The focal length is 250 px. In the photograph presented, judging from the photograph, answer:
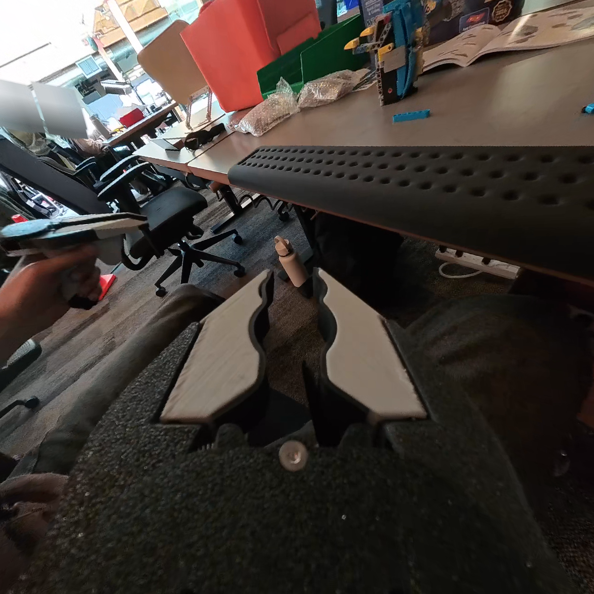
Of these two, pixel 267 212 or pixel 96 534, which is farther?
pixel 267 212

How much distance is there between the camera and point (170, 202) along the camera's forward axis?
1355mm

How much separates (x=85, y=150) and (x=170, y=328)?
405.9 centimetres

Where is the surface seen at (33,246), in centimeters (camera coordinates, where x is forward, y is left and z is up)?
(29.2, 30.9, 6.0)

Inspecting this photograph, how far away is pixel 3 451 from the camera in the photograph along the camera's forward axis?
1292 millimetres

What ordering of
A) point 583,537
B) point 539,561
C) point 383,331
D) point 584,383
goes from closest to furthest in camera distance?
point 539,561 < point 383,331 < point 584,383 < point 583,537

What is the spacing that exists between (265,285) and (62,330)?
2566 millimetres

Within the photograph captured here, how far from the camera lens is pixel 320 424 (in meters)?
0.229

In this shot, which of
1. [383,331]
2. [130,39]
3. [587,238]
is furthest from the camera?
[130,39]

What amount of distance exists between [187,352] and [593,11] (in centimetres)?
70.8

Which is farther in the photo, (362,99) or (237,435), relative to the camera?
(362,99)

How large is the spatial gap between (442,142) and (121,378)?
0.540 metres

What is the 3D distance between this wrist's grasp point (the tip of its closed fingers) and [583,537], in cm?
82.3

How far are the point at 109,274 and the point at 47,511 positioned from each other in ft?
7.994

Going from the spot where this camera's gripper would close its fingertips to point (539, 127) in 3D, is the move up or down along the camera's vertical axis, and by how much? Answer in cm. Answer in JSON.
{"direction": "up", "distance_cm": 15.4}

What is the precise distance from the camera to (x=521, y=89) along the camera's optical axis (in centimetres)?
31.0

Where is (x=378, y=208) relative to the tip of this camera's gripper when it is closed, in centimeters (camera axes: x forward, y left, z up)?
(9.4, -8.2, 7.2)

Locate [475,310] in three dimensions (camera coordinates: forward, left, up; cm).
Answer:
(29.0, -20.8, -1.5)

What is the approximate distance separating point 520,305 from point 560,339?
4.8cm

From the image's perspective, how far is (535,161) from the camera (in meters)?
0.188

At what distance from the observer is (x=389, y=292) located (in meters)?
1.019

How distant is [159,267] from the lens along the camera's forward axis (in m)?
2.007

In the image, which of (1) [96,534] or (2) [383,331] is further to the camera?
(2) [383,331]

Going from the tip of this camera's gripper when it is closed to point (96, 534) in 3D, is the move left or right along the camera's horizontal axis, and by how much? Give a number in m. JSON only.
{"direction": "left", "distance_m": 0.033}

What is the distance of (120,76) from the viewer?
14.372 ft

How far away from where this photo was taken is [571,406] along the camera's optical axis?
220mm

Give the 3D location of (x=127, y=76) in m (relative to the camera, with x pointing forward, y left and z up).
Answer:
(4.261, 2.896, 3.774)
